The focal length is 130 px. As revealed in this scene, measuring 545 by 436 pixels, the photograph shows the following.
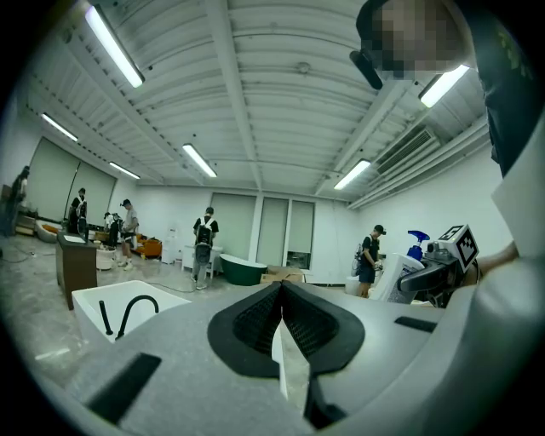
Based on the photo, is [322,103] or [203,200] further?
[203,200]

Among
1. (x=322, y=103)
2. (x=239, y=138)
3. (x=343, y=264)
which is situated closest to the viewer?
(x=322, y=103)

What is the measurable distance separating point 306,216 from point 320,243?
92.0 centimetres

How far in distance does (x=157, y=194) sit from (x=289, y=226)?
5.217 metres

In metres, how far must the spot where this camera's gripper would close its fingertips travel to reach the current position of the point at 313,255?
3.927

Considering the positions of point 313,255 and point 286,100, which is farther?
point 313,255

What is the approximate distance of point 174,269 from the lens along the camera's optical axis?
9.509 ft

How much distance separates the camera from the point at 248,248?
3734mm

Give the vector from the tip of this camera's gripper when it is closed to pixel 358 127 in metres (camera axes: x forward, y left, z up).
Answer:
(1.332, -1.167, 1.372)

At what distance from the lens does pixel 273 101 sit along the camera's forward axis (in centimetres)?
133.1

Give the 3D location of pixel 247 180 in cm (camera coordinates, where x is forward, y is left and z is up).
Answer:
(372.8, 87.5, 115.7)

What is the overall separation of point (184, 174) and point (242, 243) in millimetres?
2904

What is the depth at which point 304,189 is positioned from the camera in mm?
3804

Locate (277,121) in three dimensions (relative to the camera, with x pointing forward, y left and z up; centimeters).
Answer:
(165.2, -0.9, 145.1)

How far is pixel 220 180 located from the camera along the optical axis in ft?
12.442

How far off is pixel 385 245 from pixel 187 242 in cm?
566.9

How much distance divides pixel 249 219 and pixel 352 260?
11.506 feet

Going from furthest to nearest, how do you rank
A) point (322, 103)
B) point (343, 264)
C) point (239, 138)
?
1. point (343, 264)
2. point (239, 138)
3. point (322, 103)

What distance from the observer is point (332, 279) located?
11.645 ft

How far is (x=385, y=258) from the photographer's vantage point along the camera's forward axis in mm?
2515

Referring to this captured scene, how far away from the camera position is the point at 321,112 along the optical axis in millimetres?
1399

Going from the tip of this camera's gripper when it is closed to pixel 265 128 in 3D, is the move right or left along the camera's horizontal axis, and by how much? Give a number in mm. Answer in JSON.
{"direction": "left", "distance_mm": 188}

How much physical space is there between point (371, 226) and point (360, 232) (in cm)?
53.6

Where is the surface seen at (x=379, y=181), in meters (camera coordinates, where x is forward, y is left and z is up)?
(2.487, -2.406, 0.861)

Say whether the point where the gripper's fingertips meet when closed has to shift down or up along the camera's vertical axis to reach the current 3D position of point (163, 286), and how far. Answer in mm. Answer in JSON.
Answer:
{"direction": "down", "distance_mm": 1270}

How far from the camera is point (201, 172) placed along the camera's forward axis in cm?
335.5

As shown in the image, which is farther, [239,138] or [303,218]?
[303,218]
